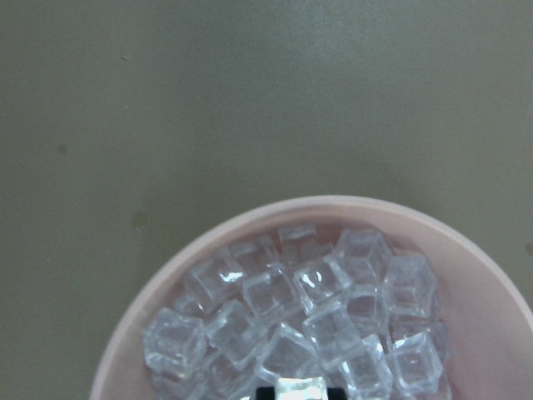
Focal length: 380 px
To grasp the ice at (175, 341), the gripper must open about 0.031 metres.
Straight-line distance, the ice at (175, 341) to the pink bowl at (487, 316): 0.152 metres.
